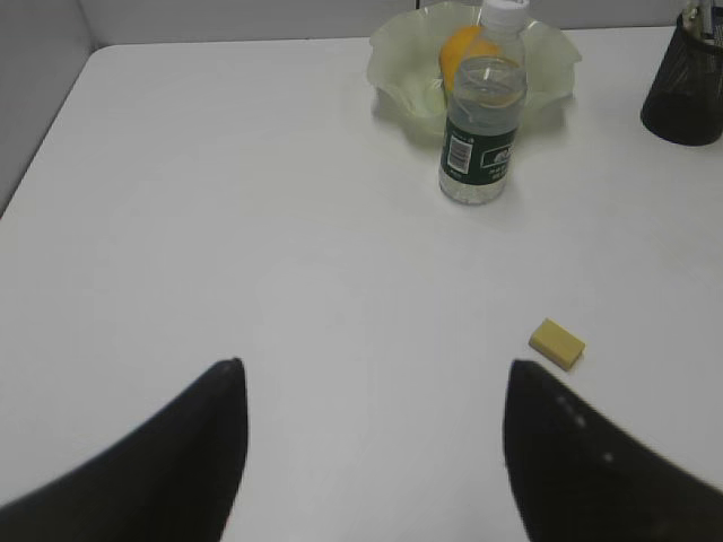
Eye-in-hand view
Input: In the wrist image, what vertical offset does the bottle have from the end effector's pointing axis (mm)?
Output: Up by 31 mm
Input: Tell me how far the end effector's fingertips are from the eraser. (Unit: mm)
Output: ~292 mm
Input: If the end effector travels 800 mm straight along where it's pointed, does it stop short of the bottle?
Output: Nope
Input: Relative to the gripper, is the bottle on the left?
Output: Nope
